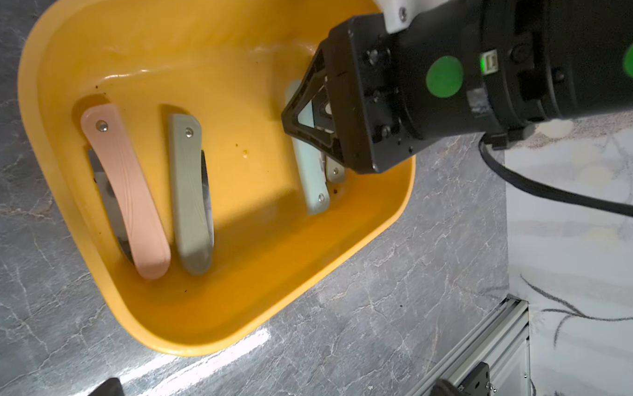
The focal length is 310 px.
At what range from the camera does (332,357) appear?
0.307 m

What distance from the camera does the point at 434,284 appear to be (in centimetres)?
44.4

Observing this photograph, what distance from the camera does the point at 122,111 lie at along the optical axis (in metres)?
0.176

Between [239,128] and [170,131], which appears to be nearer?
[170,131]

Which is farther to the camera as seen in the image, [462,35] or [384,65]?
[384,65]

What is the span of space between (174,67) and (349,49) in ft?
0.395

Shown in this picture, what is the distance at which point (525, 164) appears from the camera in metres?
0.635

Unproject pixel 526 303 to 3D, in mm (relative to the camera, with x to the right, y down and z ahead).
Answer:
(406, 198, 674)

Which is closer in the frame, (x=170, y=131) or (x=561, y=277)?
(x=170, y=131)

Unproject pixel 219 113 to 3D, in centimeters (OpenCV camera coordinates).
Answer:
(-7.1, -5.7, 22.1)

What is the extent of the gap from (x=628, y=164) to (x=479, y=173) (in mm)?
211

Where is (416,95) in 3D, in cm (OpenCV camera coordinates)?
(4.4, -4.3, 15.5)

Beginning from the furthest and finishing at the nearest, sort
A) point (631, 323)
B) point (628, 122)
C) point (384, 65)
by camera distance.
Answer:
point (631, 323) > point (628, 122) > point (384, 65)

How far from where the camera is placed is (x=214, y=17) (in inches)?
6.99

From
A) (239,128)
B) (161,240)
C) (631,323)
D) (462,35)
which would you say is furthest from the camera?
(631,323)

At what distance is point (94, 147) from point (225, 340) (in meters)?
0.123

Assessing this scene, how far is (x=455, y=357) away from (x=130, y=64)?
529 mm

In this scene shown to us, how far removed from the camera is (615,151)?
0.558m

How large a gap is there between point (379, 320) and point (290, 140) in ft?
0.716

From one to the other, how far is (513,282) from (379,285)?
46.0cm

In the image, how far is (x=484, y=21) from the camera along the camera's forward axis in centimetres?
13.2

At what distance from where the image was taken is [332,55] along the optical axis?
15.2 centimetres

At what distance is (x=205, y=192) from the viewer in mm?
207
